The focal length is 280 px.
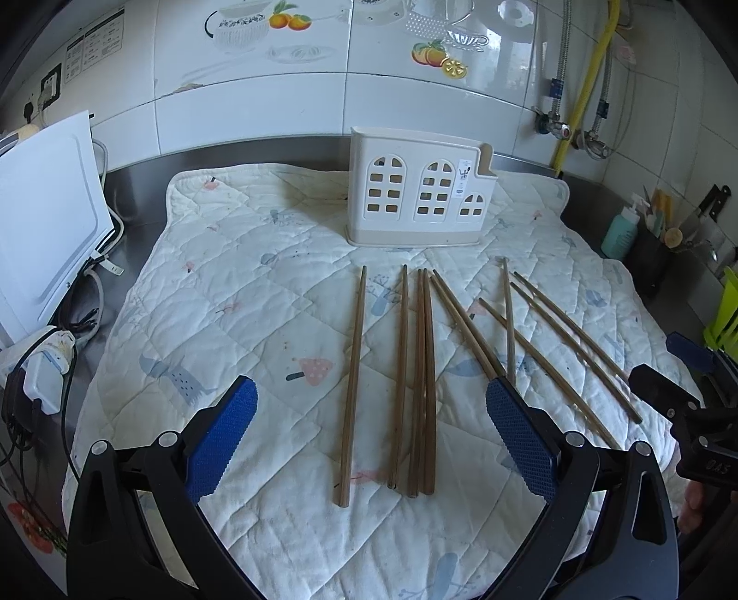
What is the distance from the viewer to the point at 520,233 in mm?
445

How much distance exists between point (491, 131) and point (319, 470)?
22.16 inches

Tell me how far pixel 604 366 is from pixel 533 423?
0.27 m

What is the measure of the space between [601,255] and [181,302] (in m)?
0.74

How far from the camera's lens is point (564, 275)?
0.36 metres

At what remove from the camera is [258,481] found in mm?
147

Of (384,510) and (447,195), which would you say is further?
(447,195)

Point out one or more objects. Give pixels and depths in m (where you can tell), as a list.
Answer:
- cream utensil holder [418, 201]: 0.326 m
- white appliance [42, 217]
- white quilted mat [231, 300]: 0.265 m

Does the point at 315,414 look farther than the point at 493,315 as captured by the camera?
No

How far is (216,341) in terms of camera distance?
0.23 meters

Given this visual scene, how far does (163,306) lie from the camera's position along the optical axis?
0.811 feet

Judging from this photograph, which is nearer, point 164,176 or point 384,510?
point 384,510

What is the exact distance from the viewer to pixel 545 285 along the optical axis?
13.22 inches

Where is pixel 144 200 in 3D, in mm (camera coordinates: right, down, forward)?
(-427, -185, 381)

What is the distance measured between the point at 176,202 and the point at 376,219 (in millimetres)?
344

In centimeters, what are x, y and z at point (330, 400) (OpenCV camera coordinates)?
(-3.0, 7.5, 19.9)

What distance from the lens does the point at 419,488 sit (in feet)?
0.51

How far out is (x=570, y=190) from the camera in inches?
19.75
